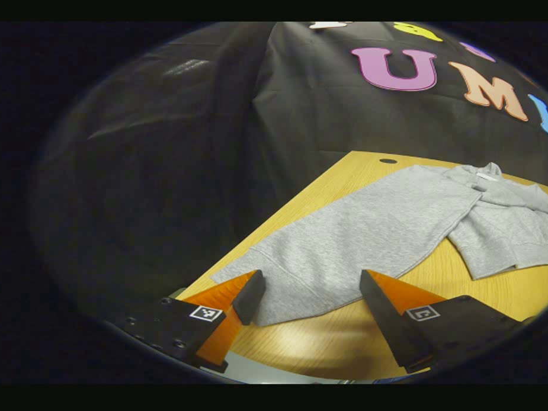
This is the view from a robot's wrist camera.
pixel [183, 150] observed depth	18.4 in.
farther object (pixel [468, 132] | pixel [250, 318])	Pixel [468, 132].
proximity winner pixel [171, 197] vs pixel [313, 336]	Pixel [313, 336].
sensor-to-pixel [312, 194] distance	13.0 in.
viewer distance to pixel [461, 128]	14.7 in.
